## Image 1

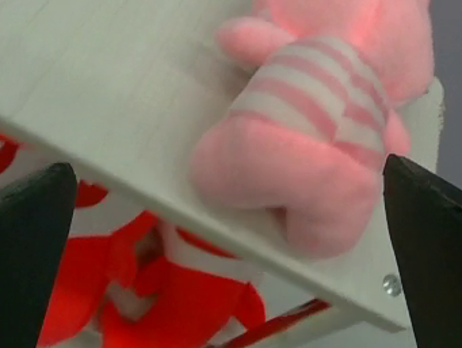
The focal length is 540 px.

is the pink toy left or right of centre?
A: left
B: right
B
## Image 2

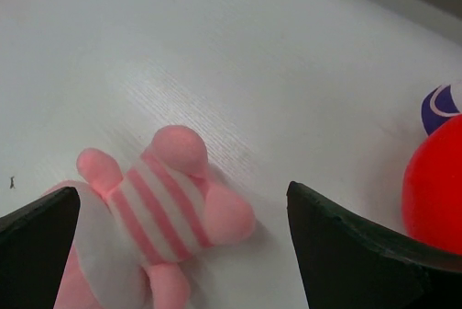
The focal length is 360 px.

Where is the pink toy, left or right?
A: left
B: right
A
